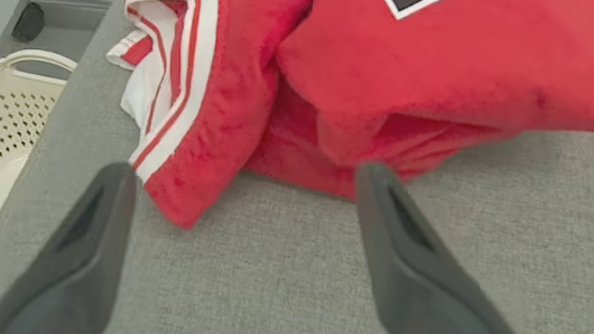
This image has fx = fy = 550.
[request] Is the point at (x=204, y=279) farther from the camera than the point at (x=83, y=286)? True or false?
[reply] True
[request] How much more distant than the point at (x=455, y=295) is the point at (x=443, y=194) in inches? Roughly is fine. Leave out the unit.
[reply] 8
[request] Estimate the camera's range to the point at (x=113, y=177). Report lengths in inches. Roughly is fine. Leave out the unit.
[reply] 4
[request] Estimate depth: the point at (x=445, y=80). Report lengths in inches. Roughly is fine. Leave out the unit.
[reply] 9
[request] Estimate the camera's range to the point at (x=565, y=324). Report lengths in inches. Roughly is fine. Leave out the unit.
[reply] 10
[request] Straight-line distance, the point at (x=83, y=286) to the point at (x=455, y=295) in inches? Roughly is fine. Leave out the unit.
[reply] 2
